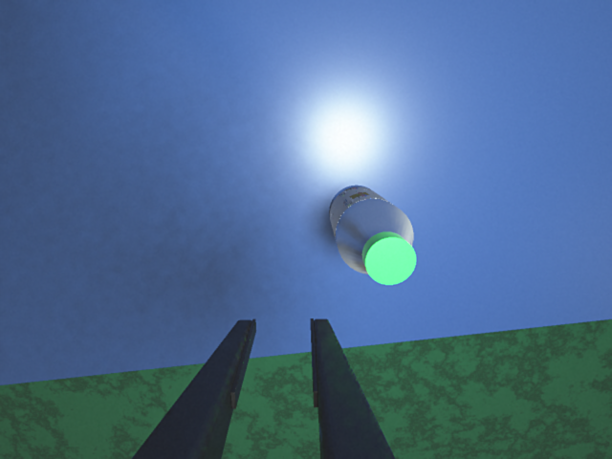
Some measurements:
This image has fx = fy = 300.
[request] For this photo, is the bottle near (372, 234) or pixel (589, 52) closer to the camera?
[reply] the bottle near (372, 234)
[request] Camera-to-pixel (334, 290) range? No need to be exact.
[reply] 14 inches
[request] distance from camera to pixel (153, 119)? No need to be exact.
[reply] 12 inches
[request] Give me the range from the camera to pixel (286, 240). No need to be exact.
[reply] 13 inches
